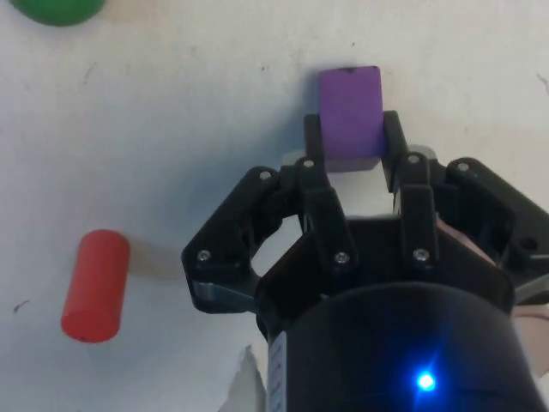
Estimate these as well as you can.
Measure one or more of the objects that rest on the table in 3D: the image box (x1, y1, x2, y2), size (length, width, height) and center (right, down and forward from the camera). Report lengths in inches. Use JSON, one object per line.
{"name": "red cylinder", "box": [61, 230, 130, 342], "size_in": [1.1, 1.0, 2.4], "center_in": [-3.7, 1.6, 11.3]}

